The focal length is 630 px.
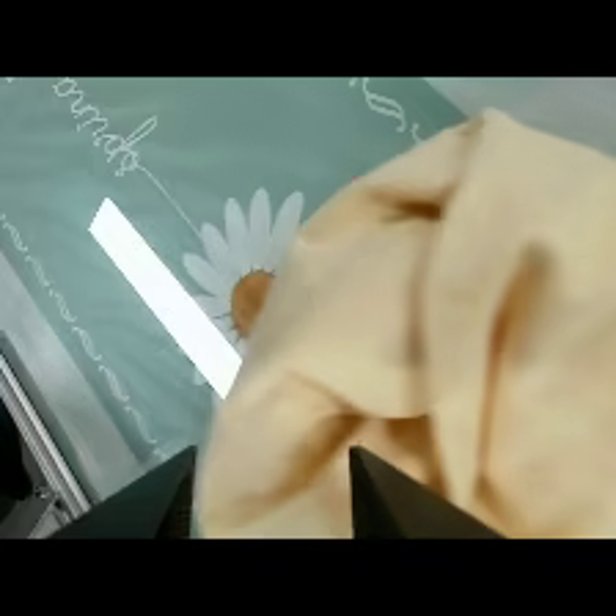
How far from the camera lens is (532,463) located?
10.01 inches

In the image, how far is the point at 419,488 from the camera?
160 mm

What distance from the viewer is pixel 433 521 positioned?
0.455 ft

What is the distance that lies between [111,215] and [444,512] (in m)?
0.33

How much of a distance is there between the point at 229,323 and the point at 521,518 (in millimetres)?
183

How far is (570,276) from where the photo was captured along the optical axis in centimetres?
23.6

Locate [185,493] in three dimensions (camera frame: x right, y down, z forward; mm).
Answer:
(-23, 42, 174)

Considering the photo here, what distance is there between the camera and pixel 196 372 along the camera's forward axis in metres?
0.38

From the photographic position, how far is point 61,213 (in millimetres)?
443

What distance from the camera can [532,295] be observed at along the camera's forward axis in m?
0.24

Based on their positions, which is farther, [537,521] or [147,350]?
[147,350]

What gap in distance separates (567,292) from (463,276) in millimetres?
39

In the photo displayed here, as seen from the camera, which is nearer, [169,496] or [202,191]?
[169,496]

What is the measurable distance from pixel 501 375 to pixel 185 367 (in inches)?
7.72

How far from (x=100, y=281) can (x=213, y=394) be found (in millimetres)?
120

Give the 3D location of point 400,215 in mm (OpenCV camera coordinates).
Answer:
(59, -56, 279)

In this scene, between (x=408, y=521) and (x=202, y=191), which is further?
(x=202, y=191)

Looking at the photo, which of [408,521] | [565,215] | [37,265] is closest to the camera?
[408,521]

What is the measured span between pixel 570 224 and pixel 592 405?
71mm

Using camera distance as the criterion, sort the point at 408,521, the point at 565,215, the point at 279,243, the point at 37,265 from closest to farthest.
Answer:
1. the point at 408,521
2. the point at 565,215
3. the point at 279,243
4. the point at 37,265

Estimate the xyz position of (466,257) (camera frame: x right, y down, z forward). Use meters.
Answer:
(0.080, -0.034, 0.254)

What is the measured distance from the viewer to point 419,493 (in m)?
0.16

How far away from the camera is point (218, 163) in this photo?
0.36 metres
